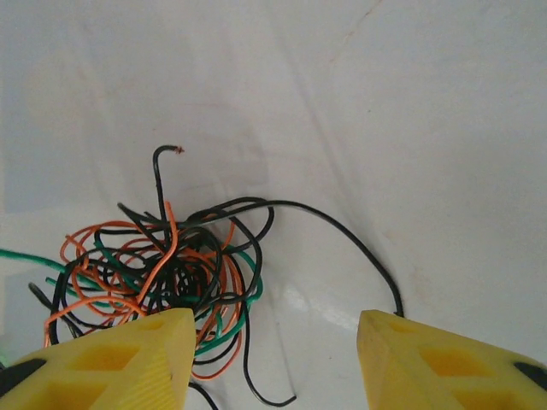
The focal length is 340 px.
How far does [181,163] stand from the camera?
19.7 centimetres

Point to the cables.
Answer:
[171, 273]

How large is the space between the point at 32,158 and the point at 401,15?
0.305m

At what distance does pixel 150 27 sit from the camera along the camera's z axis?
19.9 cm

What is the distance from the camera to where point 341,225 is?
14.9cm

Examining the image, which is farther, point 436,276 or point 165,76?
point 165,76

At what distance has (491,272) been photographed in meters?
0.123

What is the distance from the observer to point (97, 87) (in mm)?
231

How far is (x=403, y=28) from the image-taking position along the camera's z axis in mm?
129

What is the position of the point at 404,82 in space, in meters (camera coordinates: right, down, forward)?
(0.052, -0.048, 0.131)

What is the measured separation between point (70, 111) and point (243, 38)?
0.528 feet

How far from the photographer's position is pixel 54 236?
0.282 m

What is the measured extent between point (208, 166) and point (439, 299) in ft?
0.426

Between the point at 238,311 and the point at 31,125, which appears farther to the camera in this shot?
the point at 31,125

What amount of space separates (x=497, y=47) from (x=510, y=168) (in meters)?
0.042

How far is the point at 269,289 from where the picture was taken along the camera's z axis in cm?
17.4

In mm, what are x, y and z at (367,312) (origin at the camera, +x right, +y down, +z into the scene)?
(25, 28, 88)

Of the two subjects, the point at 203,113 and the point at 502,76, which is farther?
the point at 203,113
